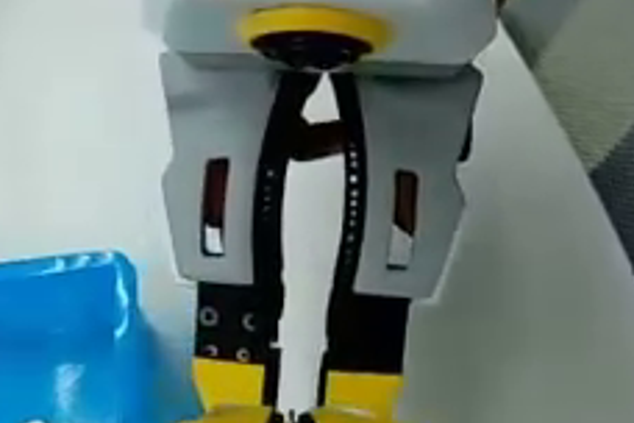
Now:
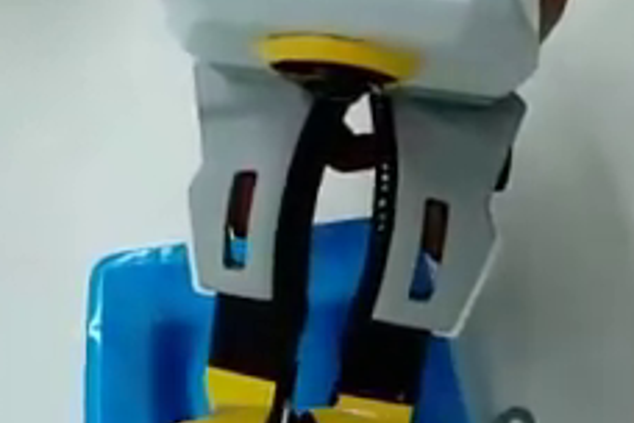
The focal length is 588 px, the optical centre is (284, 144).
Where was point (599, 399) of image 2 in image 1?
out of view
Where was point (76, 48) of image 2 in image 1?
out of view
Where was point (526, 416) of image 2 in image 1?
out of view
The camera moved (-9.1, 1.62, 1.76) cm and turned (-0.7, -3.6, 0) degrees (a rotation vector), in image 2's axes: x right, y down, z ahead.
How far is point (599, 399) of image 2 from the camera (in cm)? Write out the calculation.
Same point in image 1: out of view, so can't triangulate
Estimated depth ≈ 19.9 cm
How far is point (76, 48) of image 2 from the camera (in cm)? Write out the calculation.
Same point in image 1: out of view, so can't triangulate
Estimated depth ≈ 37.8 cm
